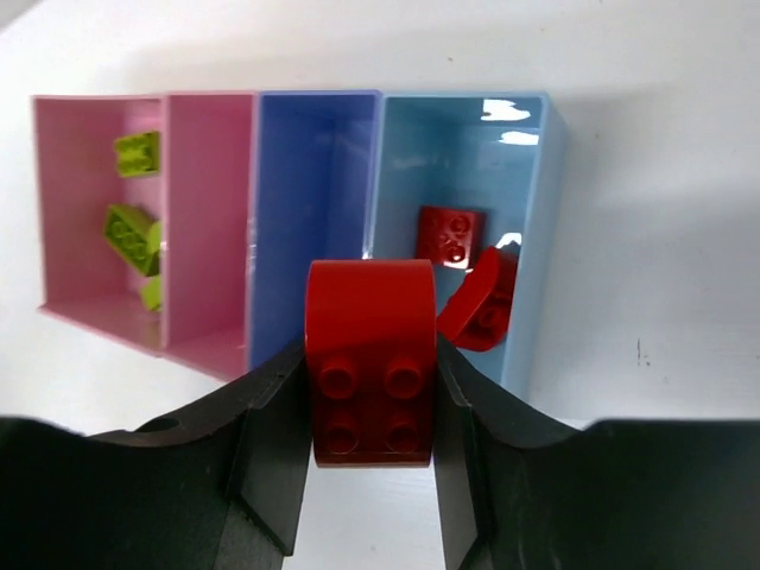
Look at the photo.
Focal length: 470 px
**Along the viewing direction, how far away is the red lego @ (371, 309)? In centimeters, please.**
roughly 11.3 cm

